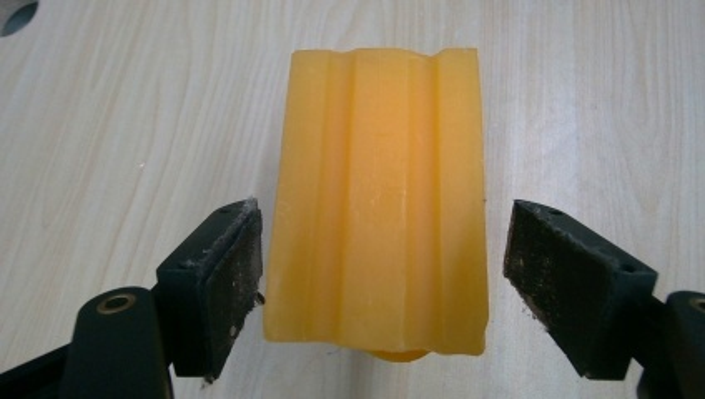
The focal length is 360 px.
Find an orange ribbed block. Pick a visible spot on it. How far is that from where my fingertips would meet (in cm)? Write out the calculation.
Where the fingertips would meet: at (383, 223), depth ≈ 11.4 cm
Orange ribbed block: at (378, 200), depth ≈ 12.0 cm
Ahead = object depth − fingertip depth = 12.0 − 11.4 = 0.6 cm
Right of the fingertips ≈ -0.1 cm
Down from the fingertips ≈ -0.7 cm
Total distance = √(ahead² + right² + down²) = √(0.6² + (-0.1)² + (-0.7)²) = 0.9 cm
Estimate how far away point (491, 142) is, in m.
0.21
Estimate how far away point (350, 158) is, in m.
0.12
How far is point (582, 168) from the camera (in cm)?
20.4
